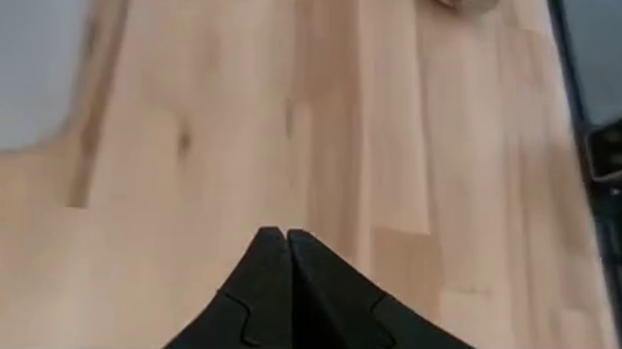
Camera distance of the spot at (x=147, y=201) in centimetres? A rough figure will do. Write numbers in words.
Twenty-nine centimetres.

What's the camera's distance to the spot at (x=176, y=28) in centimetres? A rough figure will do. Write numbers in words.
Thirty-four centimetres.

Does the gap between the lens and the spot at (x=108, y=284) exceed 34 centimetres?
No.

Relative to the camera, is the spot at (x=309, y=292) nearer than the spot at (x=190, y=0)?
Yes.

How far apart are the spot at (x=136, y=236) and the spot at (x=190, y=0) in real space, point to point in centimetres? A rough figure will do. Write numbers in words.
Eighteen centimetres.

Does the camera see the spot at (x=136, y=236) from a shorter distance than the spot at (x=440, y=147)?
Yes.

